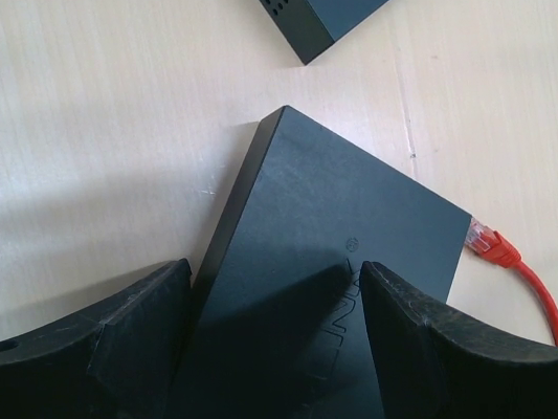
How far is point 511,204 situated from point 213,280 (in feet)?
0.583

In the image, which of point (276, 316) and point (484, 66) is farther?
point (484, 66)

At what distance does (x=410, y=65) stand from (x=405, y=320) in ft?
0.484

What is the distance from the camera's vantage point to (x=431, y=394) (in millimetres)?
74

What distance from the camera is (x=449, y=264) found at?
0.574 ft

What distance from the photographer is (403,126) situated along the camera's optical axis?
19.6cm

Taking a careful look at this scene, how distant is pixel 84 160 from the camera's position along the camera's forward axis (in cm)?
14.1

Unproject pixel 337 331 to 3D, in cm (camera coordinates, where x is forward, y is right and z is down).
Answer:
(15.2, 2.2, 4.6)

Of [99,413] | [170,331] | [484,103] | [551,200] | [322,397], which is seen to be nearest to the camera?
[99,413]

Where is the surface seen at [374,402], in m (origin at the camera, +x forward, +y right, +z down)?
(0.157, 0.037, 0.076)

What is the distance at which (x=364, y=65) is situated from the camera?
7.40 inches

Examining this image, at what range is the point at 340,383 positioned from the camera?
152mm

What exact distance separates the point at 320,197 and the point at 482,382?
103 millimetres

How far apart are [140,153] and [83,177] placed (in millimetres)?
21

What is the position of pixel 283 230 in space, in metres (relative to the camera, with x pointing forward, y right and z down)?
(0.147, 0.002, 0.008)

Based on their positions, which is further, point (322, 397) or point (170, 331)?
point (322, 397)

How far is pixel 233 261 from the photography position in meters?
0.139

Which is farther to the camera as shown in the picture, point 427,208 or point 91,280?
point 427,208

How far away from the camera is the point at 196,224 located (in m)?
0.155

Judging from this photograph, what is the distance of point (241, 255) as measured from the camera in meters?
0.140

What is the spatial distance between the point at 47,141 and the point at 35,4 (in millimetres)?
45

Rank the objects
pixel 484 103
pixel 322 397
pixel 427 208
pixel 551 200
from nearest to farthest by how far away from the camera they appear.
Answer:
pixel 322 397, pixel 427 208, pixel 484 103, pixel 551 200

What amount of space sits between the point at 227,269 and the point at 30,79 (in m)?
0.089
